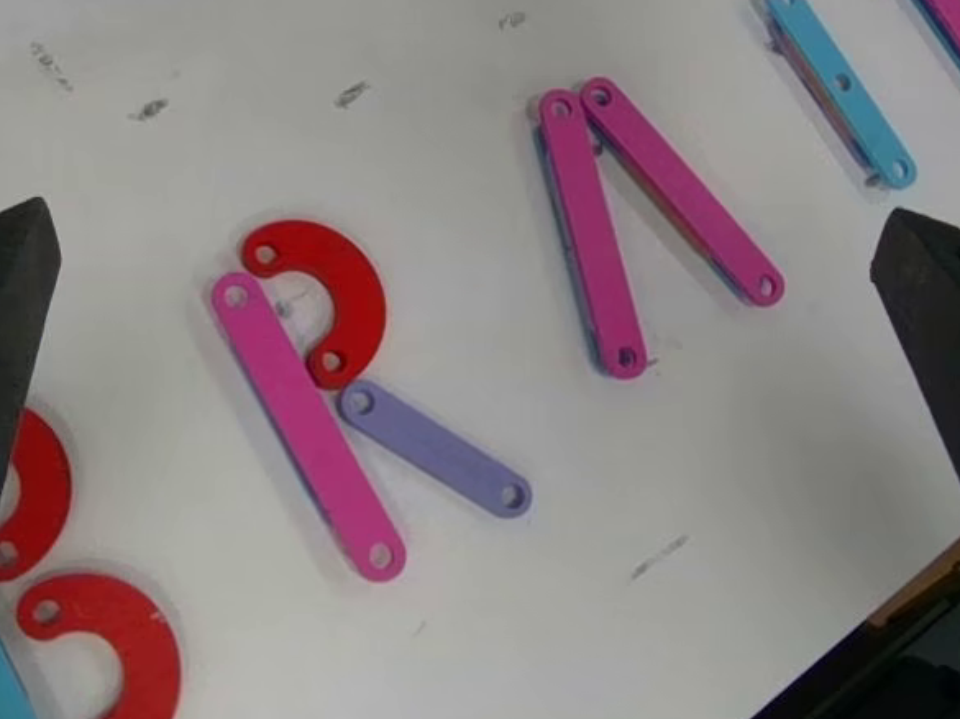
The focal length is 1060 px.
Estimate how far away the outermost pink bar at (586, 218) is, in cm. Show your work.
Real size ≈ 13.1 cm
Opposite edges: (554, 91), (627, 378)
Size in pixels = √((627 − 554)² + (378 − 91)²) = 296 px
Distance from the camera = focal length × real size / size in pixels = 1060 × 13.1 / 296 = 46.9 cm
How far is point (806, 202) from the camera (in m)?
0.507
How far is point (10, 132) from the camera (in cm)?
41.5
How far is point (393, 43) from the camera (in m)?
0.470
